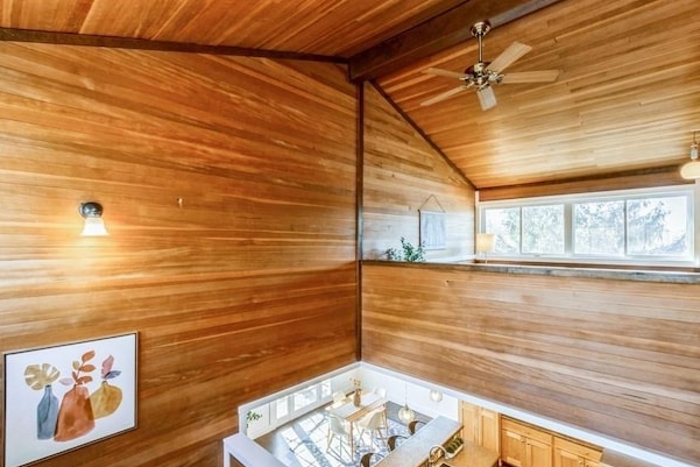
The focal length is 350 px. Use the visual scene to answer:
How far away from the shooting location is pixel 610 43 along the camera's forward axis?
340cm

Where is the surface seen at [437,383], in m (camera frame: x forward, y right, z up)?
(3.56, 0.90, -1.56)

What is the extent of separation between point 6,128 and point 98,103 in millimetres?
549

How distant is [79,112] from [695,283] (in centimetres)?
433

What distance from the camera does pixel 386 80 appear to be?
467 cm

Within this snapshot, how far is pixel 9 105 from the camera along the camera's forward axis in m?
2.14

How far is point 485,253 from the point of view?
6.87 meters

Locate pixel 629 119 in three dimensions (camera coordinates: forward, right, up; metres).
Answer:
(4.36, 3.47, 1.41)

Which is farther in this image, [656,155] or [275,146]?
[656,155]

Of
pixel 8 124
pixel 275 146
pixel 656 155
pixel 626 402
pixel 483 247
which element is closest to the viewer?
pixel 8 124

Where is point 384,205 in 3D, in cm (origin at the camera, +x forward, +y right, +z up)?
(474, 48, 38)

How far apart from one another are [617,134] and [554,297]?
3.24 m

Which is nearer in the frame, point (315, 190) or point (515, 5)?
point (515, 5)

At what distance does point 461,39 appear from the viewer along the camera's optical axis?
11.1 ft

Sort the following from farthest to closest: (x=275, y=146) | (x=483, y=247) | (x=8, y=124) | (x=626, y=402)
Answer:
1. (x=483, y=247)
2. (x=275, y=146)
3. (x=626, y=402)
4. (x=8, y=124)

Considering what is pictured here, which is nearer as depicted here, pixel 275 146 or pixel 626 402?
pixel 626 402

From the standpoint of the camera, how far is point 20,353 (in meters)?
2.15

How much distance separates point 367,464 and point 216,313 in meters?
3.55

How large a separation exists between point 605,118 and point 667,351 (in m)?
3.18

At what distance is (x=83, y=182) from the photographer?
239 centimetres

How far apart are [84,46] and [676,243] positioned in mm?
7380

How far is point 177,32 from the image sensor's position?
8.73 ft

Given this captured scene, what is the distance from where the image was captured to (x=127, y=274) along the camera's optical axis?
2.56 metres
